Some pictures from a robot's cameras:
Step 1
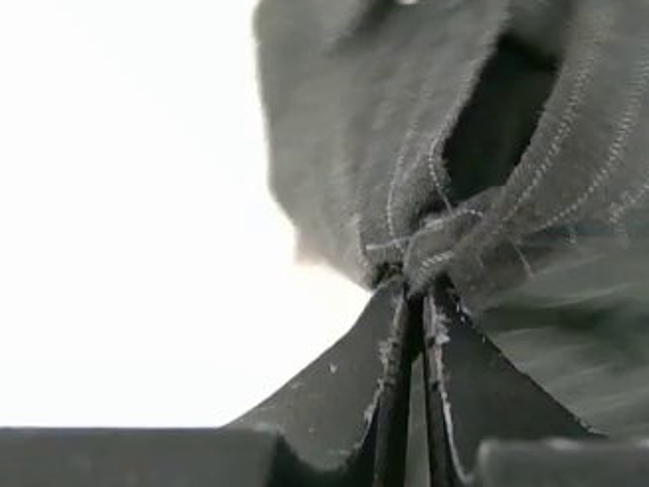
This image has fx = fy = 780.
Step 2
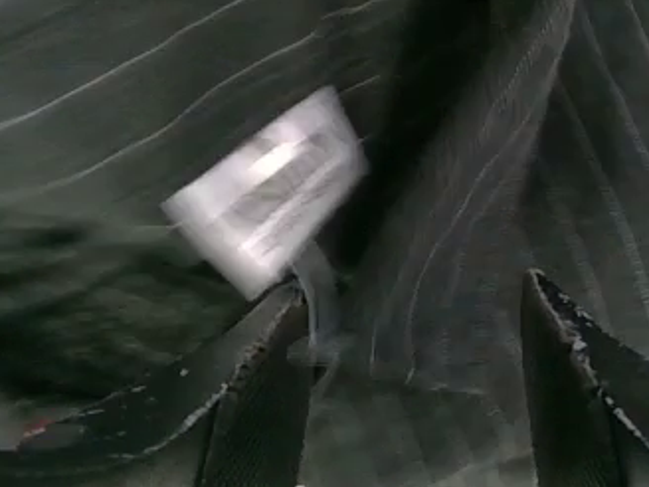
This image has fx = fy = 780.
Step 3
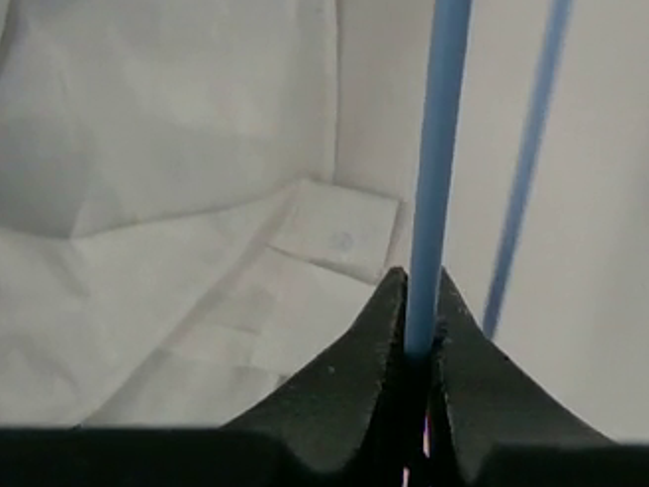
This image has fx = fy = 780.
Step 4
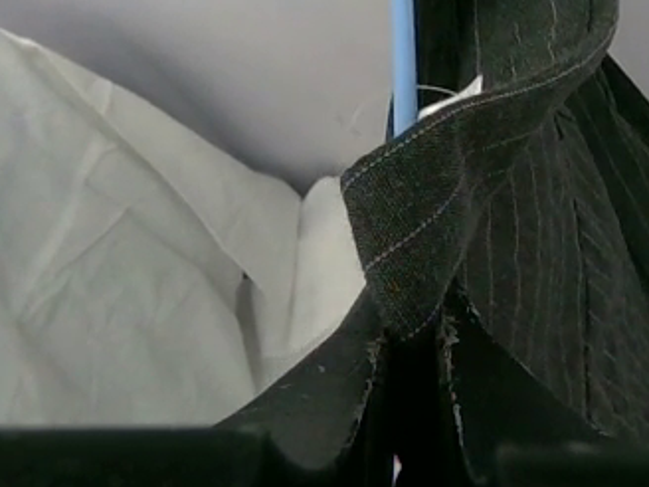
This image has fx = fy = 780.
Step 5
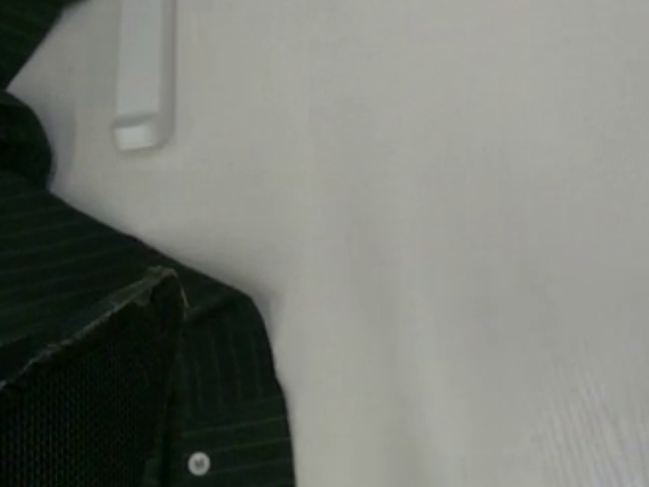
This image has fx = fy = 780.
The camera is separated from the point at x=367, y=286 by 465 millimetres.
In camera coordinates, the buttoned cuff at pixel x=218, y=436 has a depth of 450 millimetres.
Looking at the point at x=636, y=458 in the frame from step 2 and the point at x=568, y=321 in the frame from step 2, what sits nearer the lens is the point at x=636, y=458 in the frame from step 2.
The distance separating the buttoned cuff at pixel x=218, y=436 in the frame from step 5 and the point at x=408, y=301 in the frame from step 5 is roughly 129 millimetres.
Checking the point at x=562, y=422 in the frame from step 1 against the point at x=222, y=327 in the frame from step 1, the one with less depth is the point at x=562, y=422 in the frame from step 1.
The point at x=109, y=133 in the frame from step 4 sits 529 millimetres from the camera.
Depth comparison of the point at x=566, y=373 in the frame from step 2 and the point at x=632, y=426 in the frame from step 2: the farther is the point at x=566, y=373 in the frame from step 2.
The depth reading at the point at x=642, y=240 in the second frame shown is 175 millimetres.
